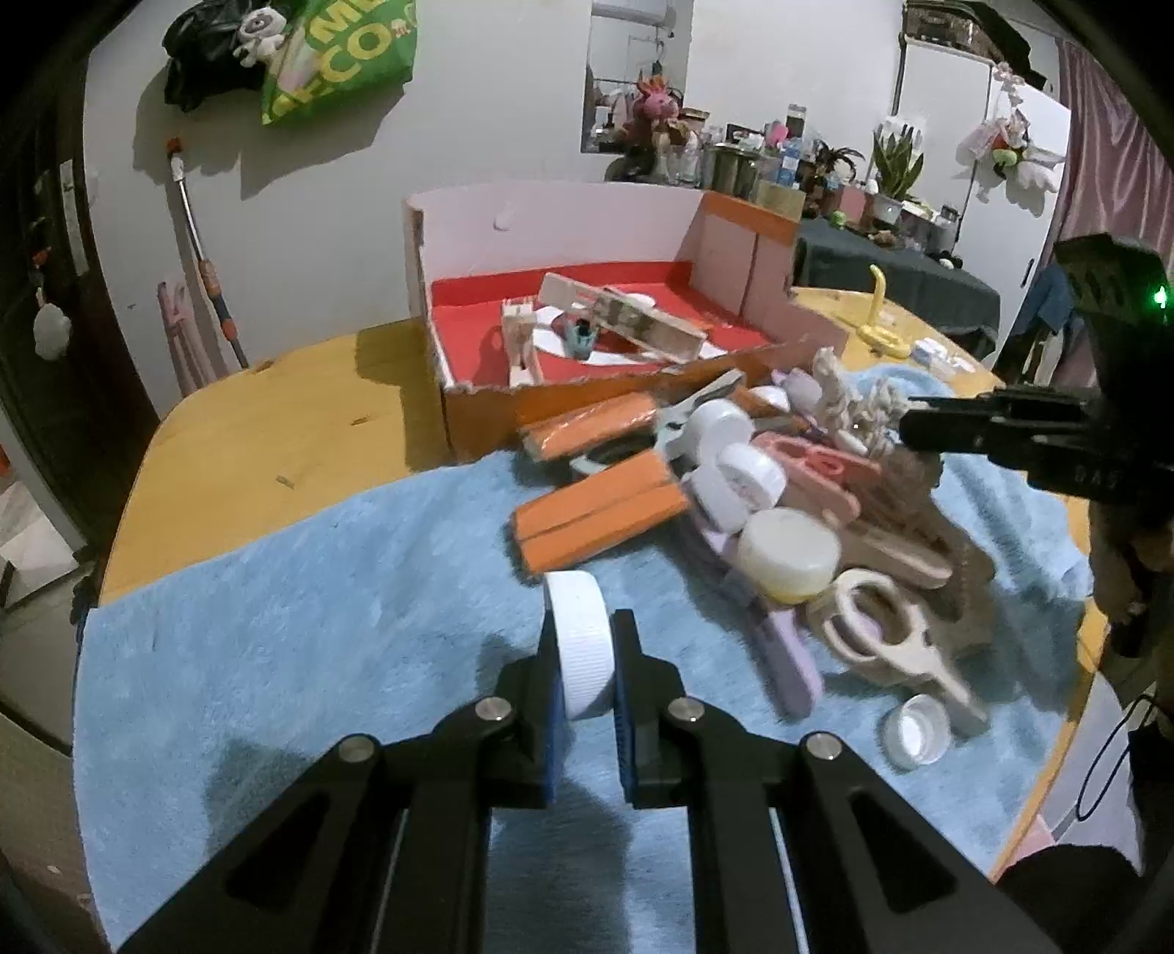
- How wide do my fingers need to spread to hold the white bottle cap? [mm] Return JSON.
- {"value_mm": 13}
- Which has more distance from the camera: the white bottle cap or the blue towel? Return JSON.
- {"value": "blue towel"}
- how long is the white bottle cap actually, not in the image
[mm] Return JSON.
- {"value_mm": 36}
